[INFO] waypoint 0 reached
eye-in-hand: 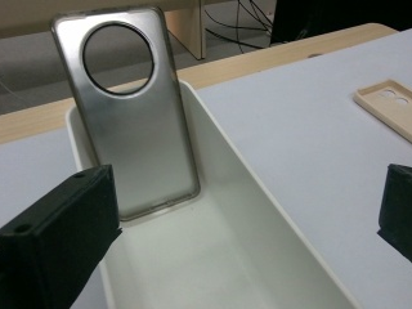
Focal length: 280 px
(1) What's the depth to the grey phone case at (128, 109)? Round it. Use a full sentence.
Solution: The camera sees the grey phone case at (128, 109) at a depth of 23 cm.
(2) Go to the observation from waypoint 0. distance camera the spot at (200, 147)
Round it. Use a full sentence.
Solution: The spot at (200, 147) has a depth from the camera of 25 cm.
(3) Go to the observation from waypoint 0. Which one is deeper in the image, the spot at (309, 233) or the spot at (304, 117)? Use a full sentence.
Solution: When the spot at (304, 117) and the spot at (309, 233) are compared by camera distance, the farther is the spot at (304, 117).
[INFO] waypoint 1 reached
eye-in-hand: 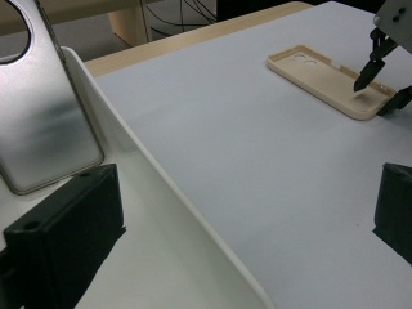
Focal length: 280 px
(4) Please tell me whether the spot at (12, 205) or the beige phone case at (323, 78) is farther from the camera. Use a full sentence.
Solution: Between the spot at (12, 205) and the beige phone case at (323, 78), the object deeper in the scene is the beige phone case at (323, 78).
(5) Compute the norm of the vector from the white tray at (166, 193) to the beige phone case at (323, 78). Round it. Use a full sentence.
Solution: The estimated distance from the beige phone case at (323, 78) to the white tray at (166, 193) is 32 cm.
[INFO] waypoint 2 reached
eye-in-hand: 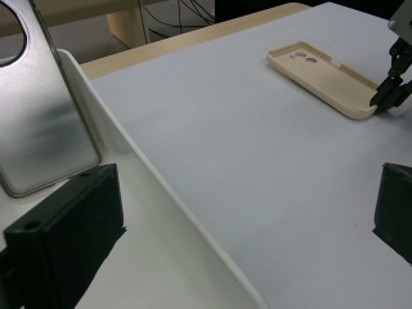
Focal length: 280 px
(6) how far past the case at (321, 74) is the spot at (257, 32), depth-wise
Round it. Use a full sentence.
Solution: The spot at (257, 32) is farther from the camera than the case at (321, 74) by 11 cm.
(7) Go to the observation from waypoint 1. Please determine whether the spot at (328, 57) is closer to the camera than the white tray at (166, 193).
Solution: No
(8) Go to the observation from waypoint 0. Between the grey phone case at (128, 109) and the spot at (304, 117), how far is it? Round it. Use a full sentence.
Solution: The spot at (304, 117) and the grey phone case at (128, 109) are 22 cm apart.
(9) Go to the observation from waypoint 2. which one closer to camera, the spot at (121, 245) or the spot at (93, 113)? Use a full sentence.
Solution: Comparing the spot at (121, 245) with the spot at (93, 113), the nearer to the camera is the spot at (121, 245).
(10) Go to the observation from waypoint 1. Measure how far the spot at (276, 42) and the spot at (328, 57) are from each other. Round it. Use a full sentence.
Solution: Between the spot at (276, 42) and the spot at (328, 57), the distance is 10 cm.
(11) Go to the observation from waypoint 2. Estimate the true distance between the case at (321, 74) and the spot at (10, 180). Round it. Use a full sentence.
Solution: Taking depth into account, the case at (321, 74) and the spot at (10, 180) are 38 cm apart.
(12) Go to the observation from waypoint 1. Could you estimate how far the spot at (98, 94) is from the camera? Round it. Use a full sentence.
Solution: The spot at (98, 94) lies at roughly 20 cm from the camera.
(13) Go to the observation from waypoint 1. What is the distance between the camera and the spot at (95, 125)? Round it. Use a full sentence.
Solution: The spot at (95, 125) is at a depth of 27 cm.
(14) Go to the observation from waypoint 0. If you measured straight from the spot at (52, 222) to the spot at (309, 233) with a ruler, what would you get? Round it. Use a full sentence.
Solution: The spot at (52, 222) and the spot at (309, 233) sit about 22 cm from each other.
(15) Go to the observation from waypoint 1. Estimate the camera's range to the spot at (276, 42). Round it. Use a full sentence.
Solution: The distance between the lens and the spot at (276, 42) is 46 cm.
